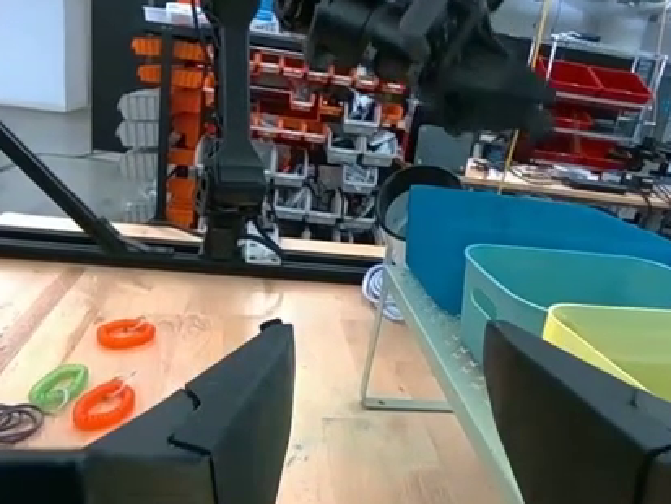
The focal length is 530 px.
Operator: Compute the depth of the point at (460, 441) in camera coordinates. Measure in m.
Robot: About 0.458 meters.
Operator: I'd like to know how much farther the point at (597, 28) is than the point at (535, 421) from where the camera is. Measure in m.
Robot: About 4.729 meters.
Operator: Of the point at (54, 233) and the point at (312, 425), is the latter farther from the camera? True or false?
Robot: False.
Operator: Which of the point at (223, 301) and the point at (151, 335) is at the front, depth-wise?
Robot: The point at (151, 335).
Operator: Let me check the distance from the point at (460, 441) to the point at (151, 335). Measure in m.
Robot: About 0.326 meters.
